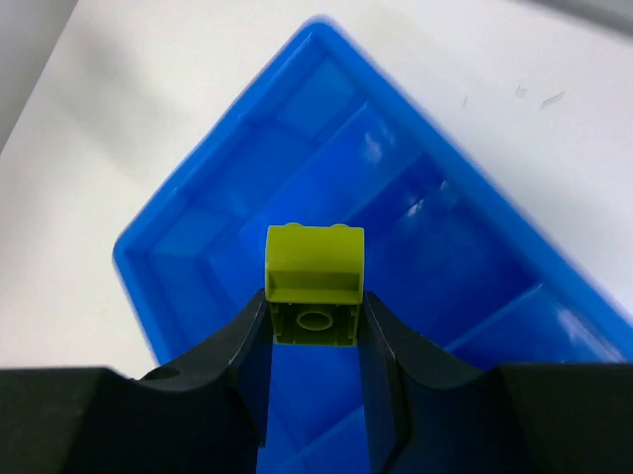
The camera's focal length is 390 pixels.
**Question:** delta depth point (471, 166) vs point (369, 410)? (Unit: millimeters)
**Answer:** It's 47 millimetres farther away.

**Question:** checking depth order, point (489, 83) or point (156, 75) nearer the camera?
**Answer:** Point (489, 83) is in front.

**Question:** Point (523, 139) and point (298, 156): which one is nearer to the camera?
**Answer:** Point (523, 139) is nearer.

**Question:** distance from camera to point (569, 23)? (Unit: millimeters)
**Answer:** I'd say 224 millimetres.

**Question:** Determine the distance from point (369, 410) to point (471, 166). (Unit: millimeters)
**Answer:** Looks like 104 millimetres.

